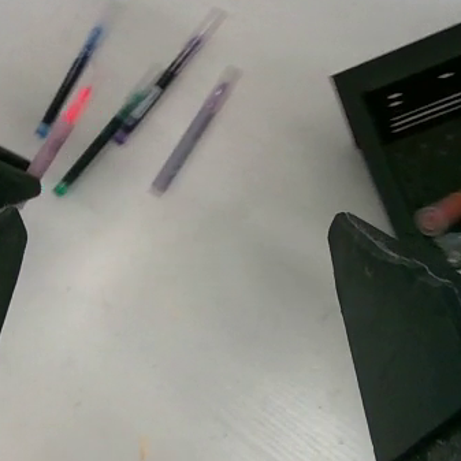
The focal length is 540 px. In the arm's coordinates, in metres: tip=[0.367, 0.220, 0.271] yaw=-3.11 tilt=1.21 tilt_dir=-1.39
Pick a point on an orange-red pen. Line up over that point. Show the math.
Orange-red pen: at (458, 204)
Spot straight below the gripper: (319, 286)
Gap right in the image ≈ 0.085 m
Gap up in the image ≈ 0.028 m
Image right, in the arm's axes = (cos(yaw), sin(yaw)) = (cos(-3.11), sin(-3.11)) = (-1.000, -0.032)
Image up, in the arm's axes = (-sin(yaw), cos(yaw)) = (0.032, -1.000)
Move = gap right × image right + gap up × image up = 0.085 × (-1.000, -0.032) + 0.028 × (0.032, -1.000) = (-0.084, -0.031) m
Target = tip + move = (0.367, 0.220) + (-0.084, -0.031) = (0.283, 0.189) m
Length of the move = √((-0.084)² + (-0.031)²) = 0.090 m
Lined up before moving (within 0.02 m)? 0.090 ≥ 0.02, so no
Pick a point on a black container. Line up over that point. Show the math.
Black container: at (402, 122)
Spot straight below the gripper: (319, 286)
Gap right in the image ≈ 0.065 m
Gap up in the image ≈ 0.091 m
Image right, in the arm's axes = (cos(yaw), sin(yaw)) = (cos(-3.11), sin(-3.11)) = (-1.000, -0.032)
Image up, in the arm's axes = (-sin(yaw), cos(yaw)) = (0.032, -1.000)
Move = gap right × image right + gap up × image up = 0.065 × (-1.000, -0.032) + 0.091 × (0.032, -1.000) = (-0.062, -0.093) m
Target = tip + move = (0.367, 0.220) + (-0.062, -0.093) = (0.305, 0.127) m
Length of the move = √((-0.062)² + (-0.093)²) = 0.112 m
Lined up before moving (within 0.02 m)? 0.112 ≥ 0.02, so no
